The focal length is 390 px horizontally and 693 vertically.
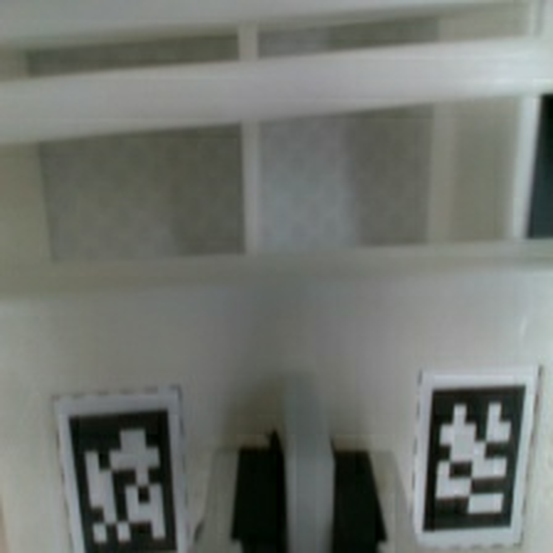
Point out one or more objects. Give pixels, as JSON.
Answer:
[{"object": "box", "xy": [272, 174]}]

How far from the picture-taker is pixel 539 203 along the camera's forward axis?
0.14 metres
